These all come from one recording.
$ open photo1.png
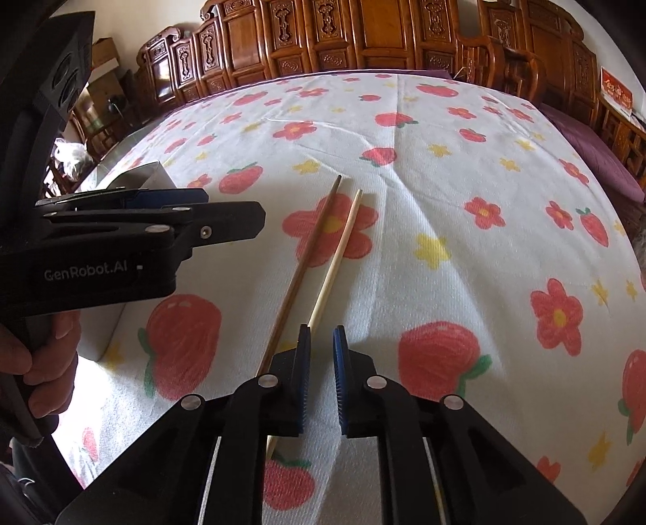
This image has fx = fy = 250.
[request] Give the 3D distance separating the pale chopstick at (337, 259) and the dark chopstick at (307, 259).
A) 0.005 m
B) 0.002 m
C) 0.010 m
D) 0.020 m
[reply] D)
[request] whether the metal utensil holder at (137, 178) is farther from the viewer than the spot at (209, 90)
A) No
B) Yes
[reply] A)
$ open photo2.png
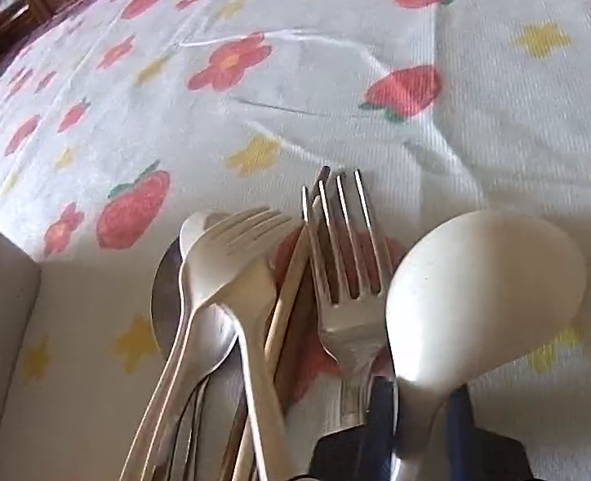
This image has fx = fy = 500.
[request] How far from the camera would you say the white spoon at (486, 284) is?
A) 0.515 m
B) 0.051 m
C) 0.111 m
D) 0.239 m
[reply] C)
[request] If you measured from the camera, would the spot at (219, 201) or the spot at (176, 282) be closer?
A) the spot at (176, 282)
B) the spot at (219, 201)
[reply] A)
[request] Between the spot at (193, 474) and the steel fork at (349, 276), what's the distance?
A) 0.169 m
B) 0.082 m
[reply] B)
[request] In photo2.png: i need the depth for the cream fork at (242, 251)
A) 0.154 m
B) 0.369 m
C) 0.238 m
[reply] A)
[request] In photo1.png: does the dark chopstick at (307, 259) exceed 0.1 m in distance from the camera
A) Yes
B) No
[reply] A)
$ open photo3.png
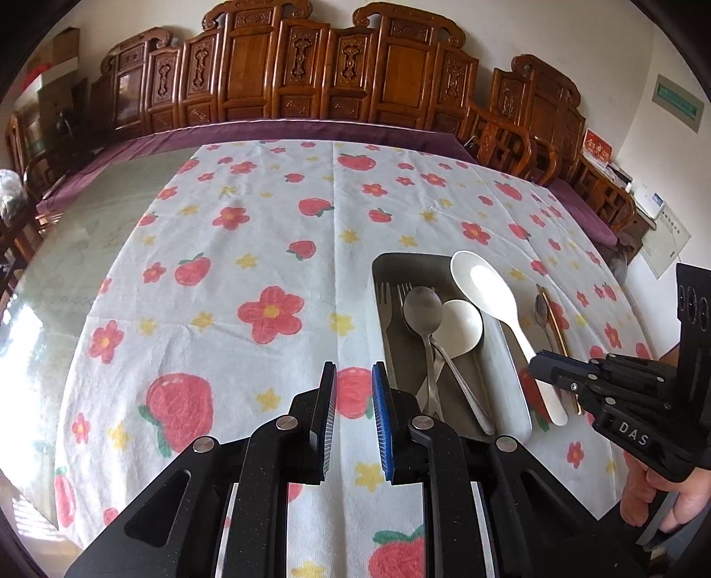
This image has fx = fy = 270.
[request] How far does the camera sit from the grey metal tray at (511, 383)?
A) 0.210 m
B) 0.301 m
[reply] A)
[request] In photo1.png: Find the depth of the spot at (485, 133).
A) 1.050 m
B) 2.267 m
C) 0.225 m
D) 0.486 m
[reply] C)
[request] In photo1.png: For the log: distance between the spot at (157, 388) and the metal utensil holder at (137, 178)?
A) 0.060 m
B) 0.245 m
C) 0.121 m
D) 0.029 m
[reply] B)
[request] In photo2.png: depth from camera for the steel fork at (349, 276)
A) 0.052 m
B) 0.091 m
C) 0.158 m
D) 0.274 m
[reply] C)
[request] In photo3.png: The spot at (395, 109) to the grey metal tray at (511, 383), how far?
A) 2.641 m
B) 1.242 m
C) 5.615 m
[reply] B)
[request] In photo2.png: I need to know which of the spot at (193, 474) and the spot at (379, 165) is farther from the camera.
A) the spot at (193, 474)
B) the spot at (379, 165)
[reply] B)
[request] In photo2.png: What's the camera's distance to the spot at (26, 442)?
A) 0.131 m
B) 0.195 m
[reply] B)
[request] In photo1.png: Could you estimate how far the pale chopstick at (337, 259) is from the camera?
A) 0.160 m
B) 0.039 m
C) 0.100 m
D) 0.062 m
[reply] A)
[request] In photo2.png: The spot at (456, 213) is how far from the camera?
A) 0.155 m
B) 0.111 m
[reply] A)
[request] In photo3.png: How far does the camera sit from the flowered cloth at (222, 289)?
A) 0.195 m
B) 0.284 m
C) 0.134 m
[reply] B)
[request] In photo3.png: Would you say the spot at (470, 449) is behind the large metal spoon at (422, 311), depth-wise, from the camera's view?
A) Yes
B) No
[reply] B)
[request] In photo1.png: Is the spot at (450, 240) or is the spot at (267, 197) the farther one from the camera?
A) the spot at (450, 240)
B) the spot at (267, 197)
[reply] B)
